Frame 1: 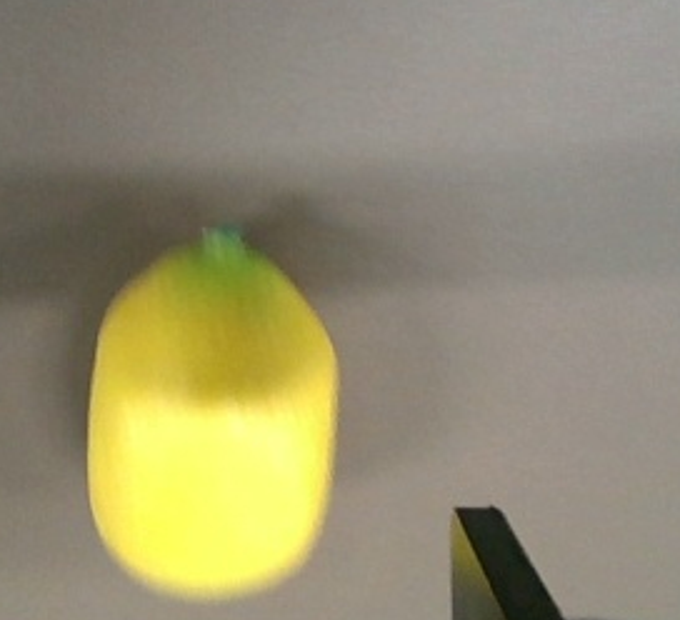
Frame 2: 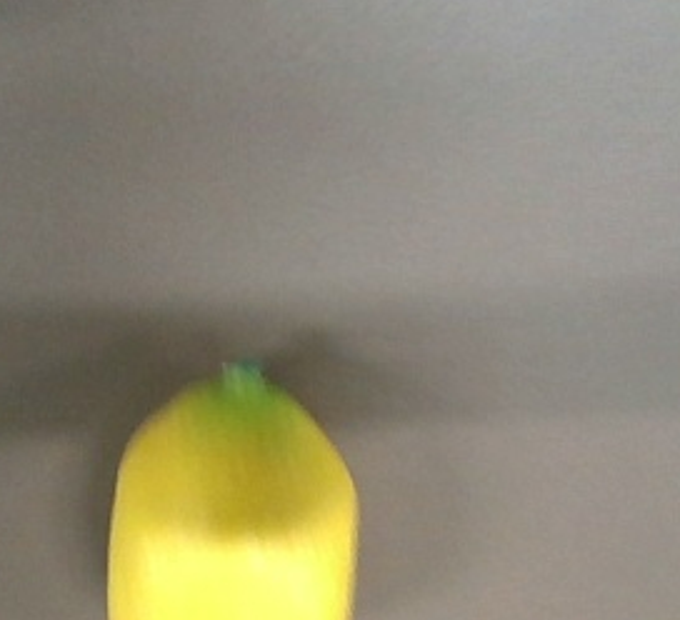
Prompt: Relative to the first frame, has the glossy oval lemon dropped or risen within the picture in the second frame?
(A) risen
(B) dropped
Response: B

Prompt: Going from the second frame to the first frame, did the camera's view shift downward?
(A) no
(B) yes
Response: B

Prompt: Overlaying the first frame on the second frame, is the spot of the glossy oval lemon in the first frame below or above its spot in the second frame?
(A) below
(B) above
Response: B

